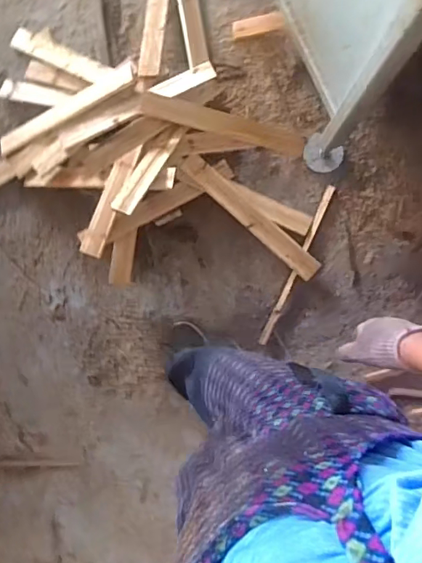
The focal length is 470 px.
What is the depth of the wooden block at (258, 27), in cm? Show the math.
Opposite edges: (231, 32), (284, 19)
True size ≈ 17.0 cm
Size in the image = √((284 - 231)² + (32 - 19)²) = 55 px
Depth = focal length · true size / size in the image = 470 · 17.0 / 55 = 145.3 cm
